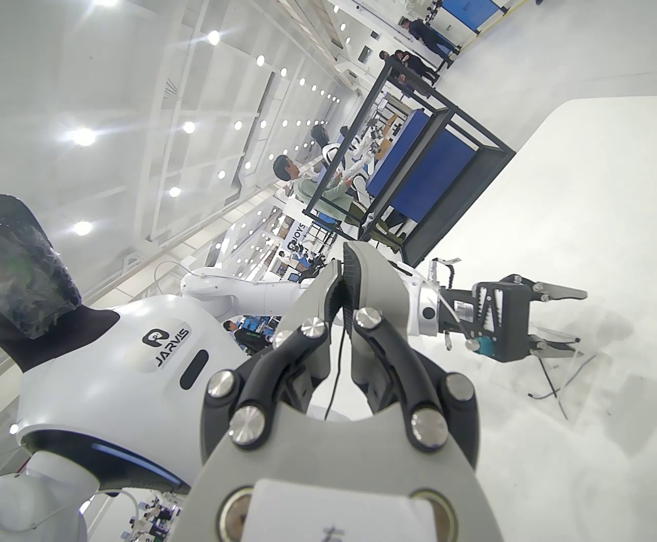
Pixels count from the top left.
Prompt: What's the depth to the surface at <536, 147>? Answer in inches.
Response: 21.4 in

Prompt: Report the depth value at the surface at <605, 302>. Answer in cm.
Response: 28.3 cm

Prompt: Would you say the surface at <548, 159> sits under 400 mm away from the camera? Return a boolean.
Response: false

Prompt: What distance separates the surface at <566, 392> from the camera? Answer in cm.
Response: 27.0 cm

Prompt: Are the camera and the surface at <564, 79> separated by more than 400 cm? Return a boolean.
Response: false

